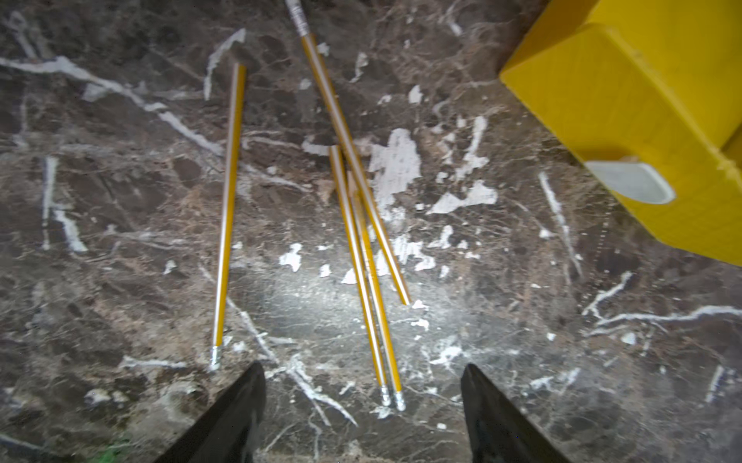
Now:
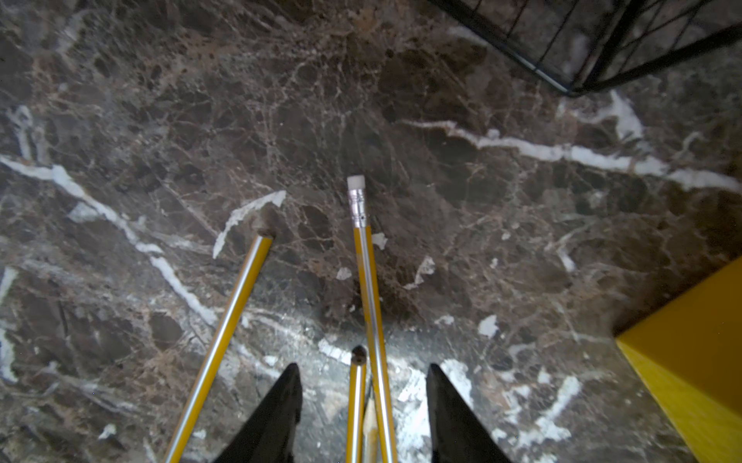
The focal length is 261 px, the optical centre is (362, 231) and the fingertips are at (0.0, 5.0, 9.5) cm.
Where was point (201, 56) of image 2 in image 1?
out of view
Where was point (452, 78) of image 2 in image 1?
out of view
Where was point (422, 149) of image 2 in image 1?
out of view
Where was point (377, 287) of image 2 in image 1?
[331, 86]
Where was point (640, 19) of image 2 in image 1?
out of view
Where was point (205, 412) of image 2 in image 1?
[236, 227]
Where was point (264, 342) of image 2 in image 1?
[263, 157]
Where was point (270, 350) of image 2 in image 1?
[269, 162]
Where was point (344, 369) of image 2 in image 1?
[325, 160]
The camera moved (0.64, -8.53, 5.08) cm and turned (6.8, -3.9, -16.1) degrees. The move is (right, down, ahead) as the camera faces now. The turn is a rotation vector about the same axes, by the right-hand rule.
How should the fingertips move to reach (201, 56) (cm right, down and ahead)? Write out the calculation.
Same point in image 1: out of view, so can't triangulate
Depth ≈ 10.4 cm
Right of the camera ≈ -6.4 cm
Down from the camera ≈ -6.6 cm
From the fingertips = (right, down, depth) − fingertips = (-6.4, -6.6, 10.4) − (0.0, 5.0, 9.5) = (-6.4, -11.6, 0.9) cm
If I closed now, would that point be between the fingertips? no
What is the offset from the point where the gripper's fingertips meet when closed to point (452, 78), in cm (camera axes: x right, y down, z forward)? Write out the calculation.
Same point in image 1: out of view, so can't triangulate
Depth ≈ 10.1 cm
Right of the camera ≈ 3.5 cm
Down from the camera ≈ -5.6 cm
From the fingertips = (right, down, depth) − fingertips = (3.5, -5.6, 10.1) − (0.0, 5.0, 9.5) = (3.5, -10.6, 0.6) cm
If I closed now, would that point be between the fingertips? no
